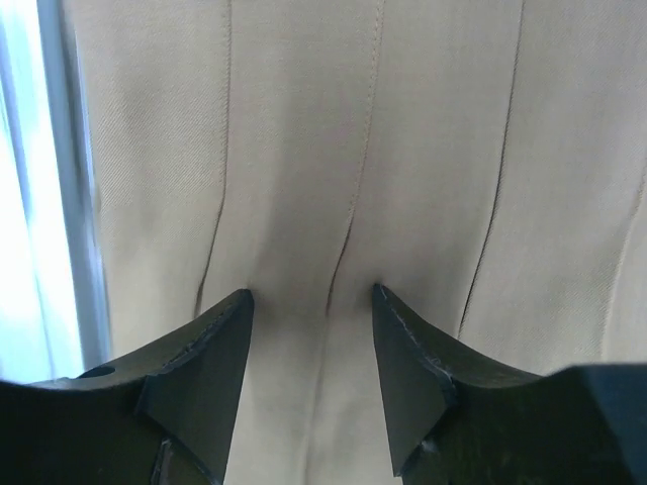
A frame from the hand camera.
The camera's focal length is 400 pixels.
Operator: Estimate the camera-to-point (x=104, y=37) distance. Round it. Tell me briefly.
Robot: About 13 cm.
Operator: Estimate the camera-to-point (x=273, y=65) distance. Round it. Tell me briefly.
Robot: About 13 cm.
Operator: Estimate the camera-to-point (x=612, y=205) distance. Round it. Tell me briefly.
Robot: About 13 cm.
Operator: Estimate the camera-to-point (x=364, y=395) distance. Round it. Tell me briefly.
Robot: About 17 cm.
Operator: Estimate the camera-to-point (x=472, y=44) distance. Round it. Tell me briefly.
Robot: About 12 cm.
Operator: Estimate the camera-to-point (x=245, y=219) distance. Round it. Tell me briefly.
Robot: About 15 cm.
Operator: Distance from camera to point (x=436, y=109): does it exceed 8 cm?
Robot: yes
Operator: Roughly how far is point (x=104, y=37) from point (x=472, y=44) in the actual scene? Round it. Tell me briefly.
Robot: approx 12 cm
